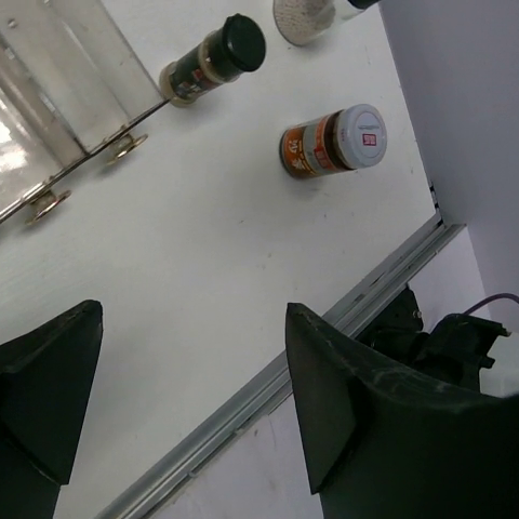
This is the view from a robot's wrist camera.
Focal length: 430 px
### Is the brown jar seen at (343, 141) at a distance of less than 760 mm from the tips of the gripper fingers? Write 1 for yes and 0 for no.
1

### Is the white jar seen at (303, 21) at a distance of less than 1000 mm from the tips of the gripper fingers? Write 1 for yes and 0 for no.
1

